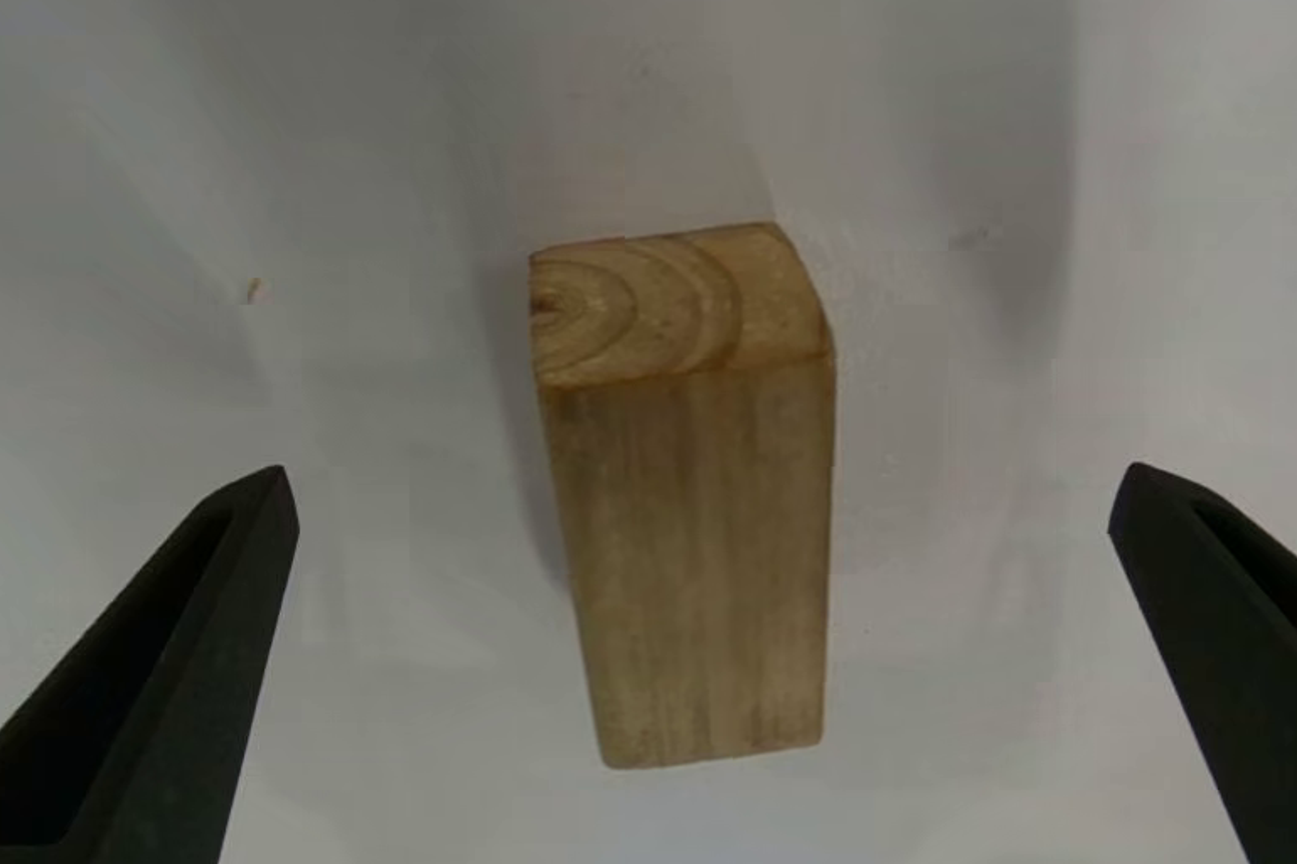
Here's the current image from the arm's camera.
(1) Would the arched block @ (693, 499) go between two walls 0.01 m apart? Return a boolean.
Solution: false
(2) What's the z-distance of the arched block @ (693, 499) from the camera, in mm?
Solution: The arched block @ (693, 499) sits about 113 mm away.
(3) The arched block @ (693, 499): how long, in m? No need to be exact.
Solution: Maybe 0.06 m.
